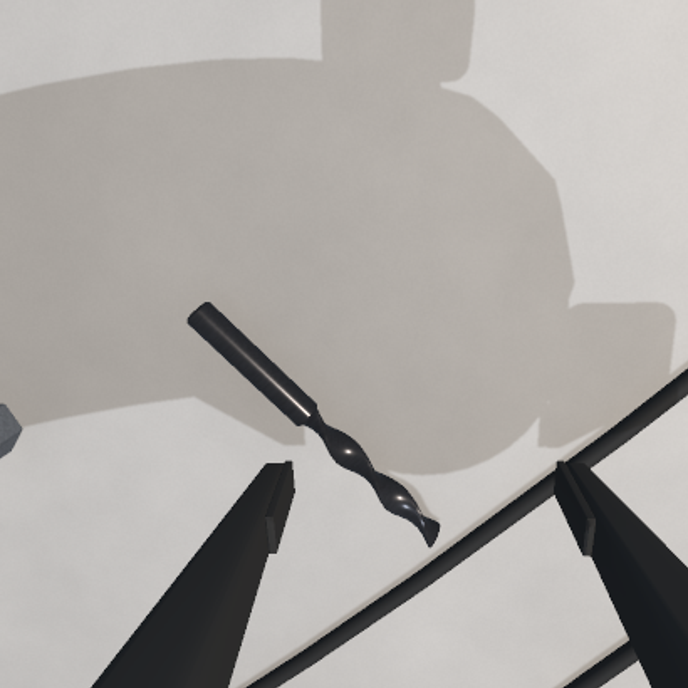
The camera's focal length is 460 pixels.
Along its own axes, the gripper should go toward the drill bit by 0.033 metres left and 0.012 metres up.
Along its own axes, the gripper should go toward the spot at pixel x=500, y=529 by 0.024 metres right and 0.025 metres down.
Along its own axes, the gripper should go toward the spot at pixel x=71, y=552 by 0.114 metres left and 0.045 metres down.
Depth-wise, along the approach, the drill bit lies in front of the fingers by 0.009 metres.
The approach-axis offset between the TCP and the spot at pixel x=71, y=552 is 0.015 metres.
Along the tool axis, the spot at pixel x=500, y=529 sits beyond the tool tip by 0.009 metres.
